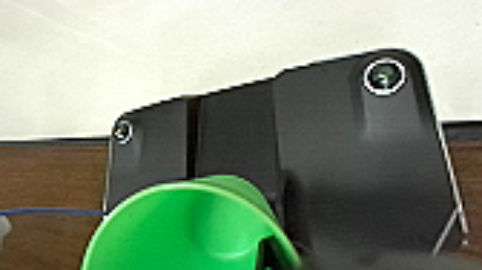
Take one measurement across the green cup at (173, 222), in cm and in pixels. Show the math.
Actual size: about 9.4 cm
Opposite edges: (101, 222), (276, 222)
Size in the image = 276 - 101 = 175 px
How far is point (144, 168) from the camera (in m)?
0.571
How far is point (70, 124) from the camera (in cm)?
110.2
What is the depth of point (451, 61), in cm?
58.4
